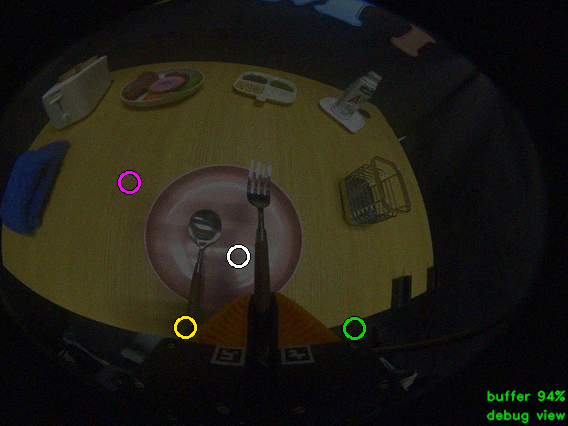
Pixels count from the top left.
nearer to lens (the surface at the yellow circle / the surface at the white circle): The surface at the yellow circle.
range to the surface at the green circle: 1.051 metres.
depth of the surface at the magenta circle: 0.218 metres.
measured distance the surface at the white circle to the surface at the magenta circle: 0.208 metres.
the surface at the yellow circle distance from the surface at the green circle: 1.331 metres.
